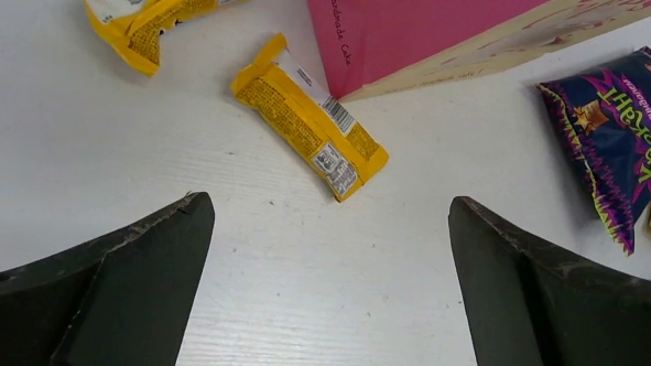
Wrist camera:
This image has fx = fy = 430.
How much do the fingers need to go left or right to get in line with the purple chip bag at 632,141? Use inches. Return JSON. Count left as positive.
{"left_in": -12}
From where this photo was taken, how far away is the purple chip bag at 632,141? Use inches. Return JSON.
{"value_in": 18}
